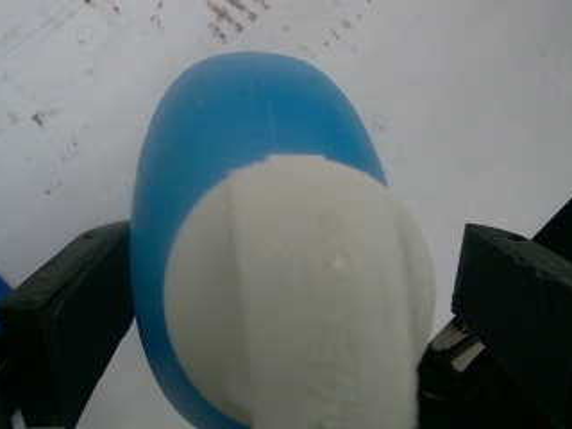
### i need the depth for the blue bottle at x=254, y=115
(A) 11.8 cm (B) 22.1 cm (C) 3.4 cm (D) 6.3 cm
D

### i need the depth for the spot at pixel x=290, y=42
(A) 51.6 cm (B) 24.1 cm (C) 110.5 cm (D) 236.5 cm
B

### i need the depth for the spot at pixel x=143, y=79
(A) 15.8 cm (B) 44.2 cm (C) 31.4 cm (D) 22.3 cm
D

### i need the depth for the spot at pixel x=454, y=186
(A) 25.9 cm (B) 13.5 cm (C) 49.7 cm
A

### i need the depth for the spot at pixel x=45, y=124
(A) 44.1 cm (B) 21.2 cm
B

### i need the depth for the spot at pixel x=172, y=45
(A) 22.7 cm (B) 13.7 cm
A

